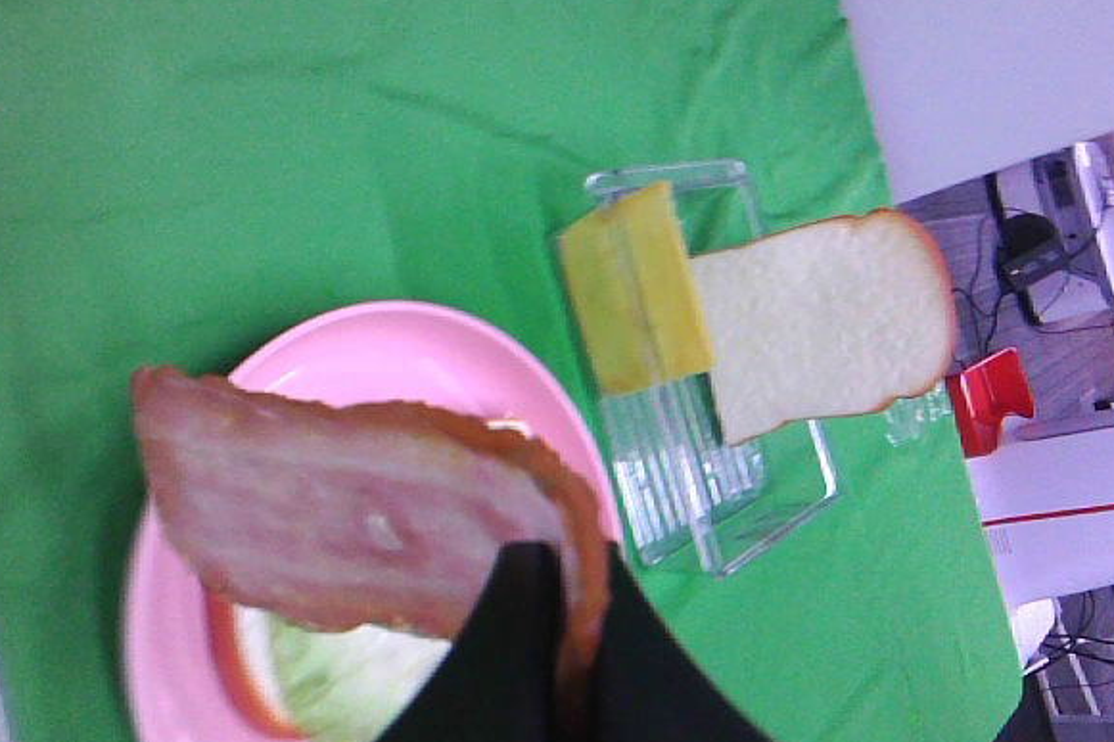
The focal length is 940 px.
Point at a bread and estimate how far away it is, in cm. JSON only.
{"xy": [831, 315], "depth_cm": 49.3}
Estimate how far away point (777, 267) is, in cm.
50.6
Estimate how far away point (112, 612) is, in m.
0.288
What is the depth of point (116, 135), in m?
0.323
